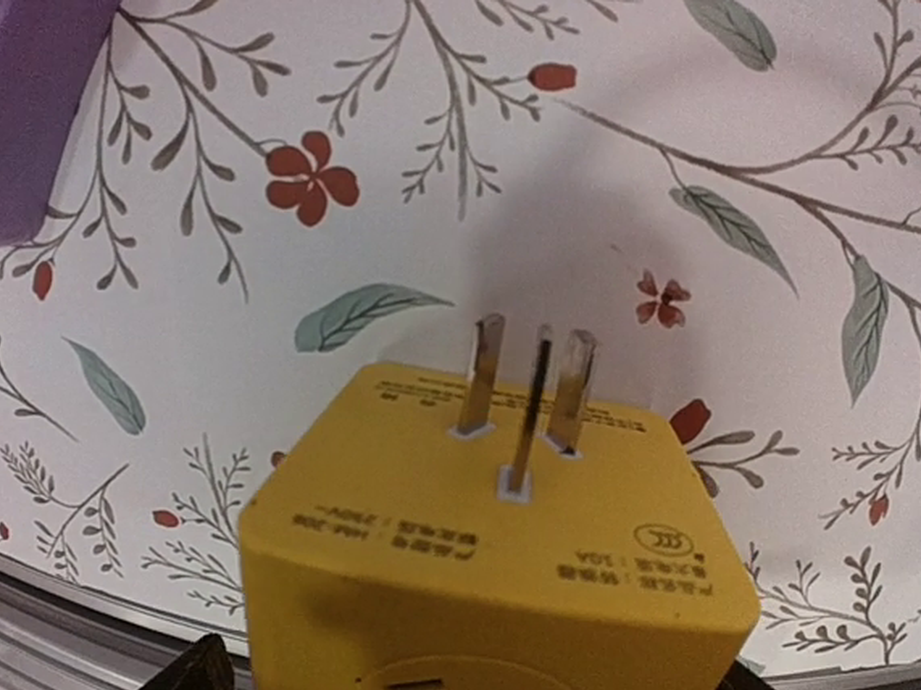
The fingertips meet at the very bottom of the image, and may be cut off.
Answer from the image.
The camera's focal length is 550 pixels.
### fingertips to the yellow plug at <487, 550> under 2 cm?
no

